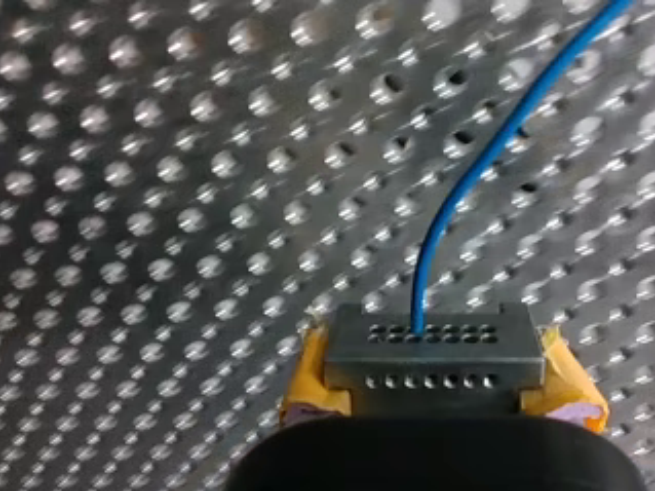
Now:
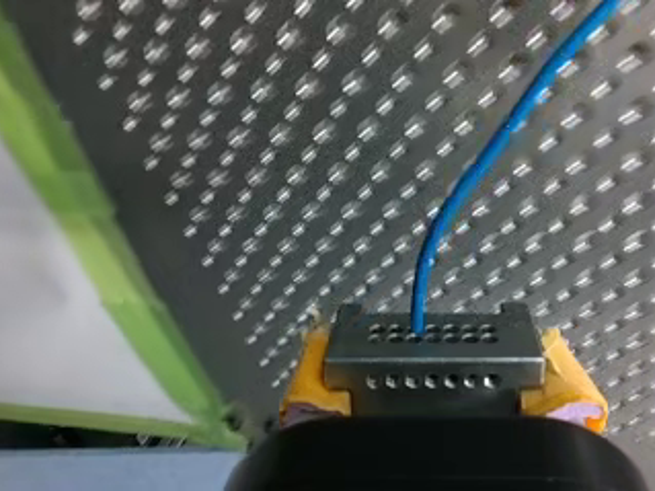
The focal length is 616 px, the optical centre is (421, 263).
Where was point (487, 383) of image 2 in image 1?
moved
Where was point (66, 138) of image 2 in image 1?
out of view
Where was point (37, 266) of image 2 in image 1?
out of view
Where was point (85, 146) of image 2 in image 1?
out of view
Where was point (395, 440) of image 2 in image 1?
on the gripper
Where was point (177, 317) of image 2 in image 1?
out of view
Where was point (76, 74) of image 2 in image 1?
out of view
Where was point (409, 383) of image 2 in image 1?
moved
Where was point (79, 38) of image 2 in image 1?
out of view
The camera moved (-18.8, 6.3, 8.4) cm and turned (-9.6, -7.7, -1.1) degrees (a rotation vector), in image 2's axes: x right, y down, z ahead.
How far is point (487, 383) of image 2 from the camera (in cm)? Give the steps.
Same point in image 1: it moved, so can't triangulate
Depth ≈ 11.5 cm
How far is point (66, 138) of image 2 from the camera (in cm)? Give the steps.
Same point in image 1: out of view, so can't triangulate
Depth ≈ 29.2 cm
